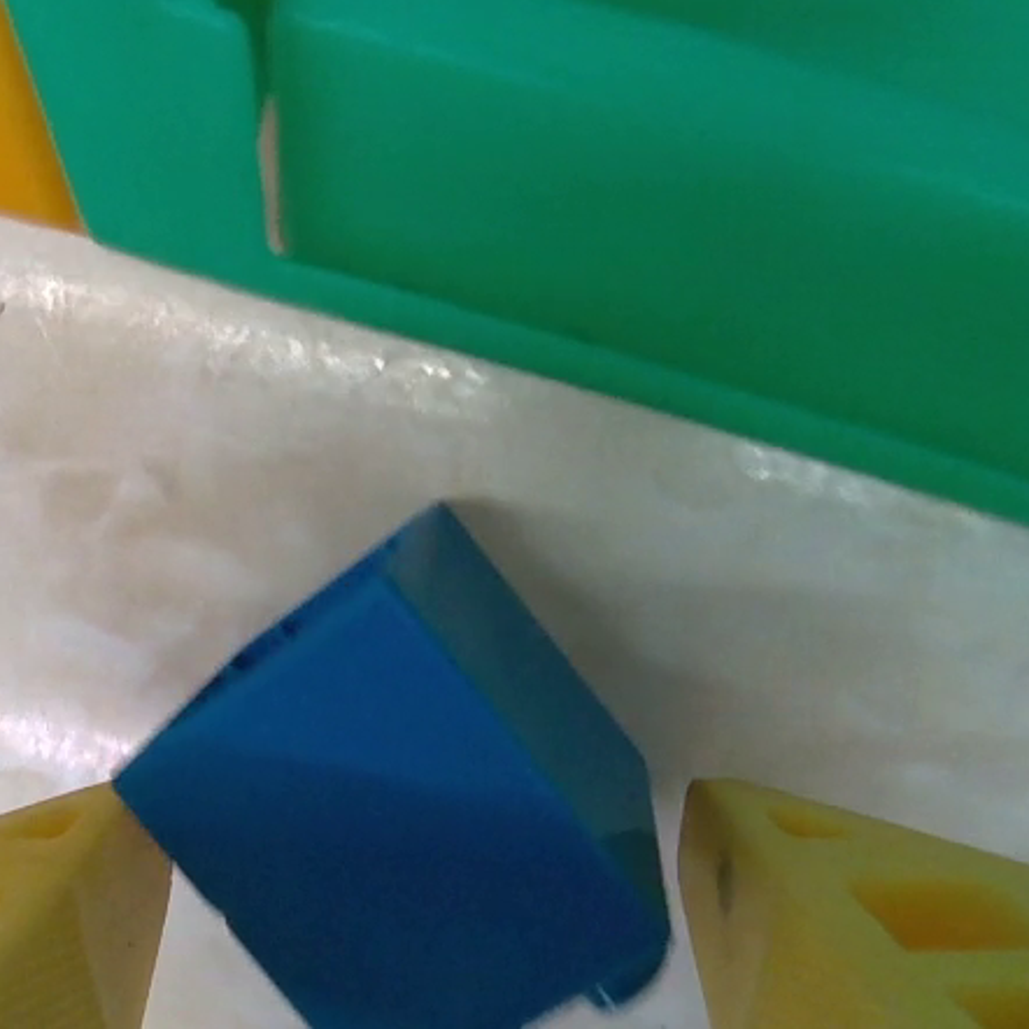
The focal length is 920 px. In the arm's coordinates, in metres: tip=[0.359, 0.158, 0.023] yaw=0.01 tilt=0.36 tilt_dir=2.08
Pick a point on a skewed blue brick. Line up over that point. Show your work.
Skewed blue brick: at (371, 785)
Going straight down, the gripper lands at: (425, 826)
Error right in the image ≈ -0.001 m
Error up in the image ≈ 0.013 m
Image right, in the arm's axes = (cos(yaw), sin(yaw)) = (cos(0.01), sin(0.01)) = (1.000, 0.010)
Image up, in the arm's axes = (-sin(yaw), cos(yaw)) = (-0.010, 1.000)
Move = error right · image right + error up · image up = -0.001 · (1.000, 0.010) + 0.013 · (-0.010, 1.000) = (-0.001, 0.013) m
New position = tip + move = (0.359, 0.158) + (-0.001, 0.013) = (0.358, 0.171) m
Length of the move = √((-0.001)² + 0.013²) = 0.013 m
Lined up before the move (within 0.02 m)? 0.013 < 0.02, so yes
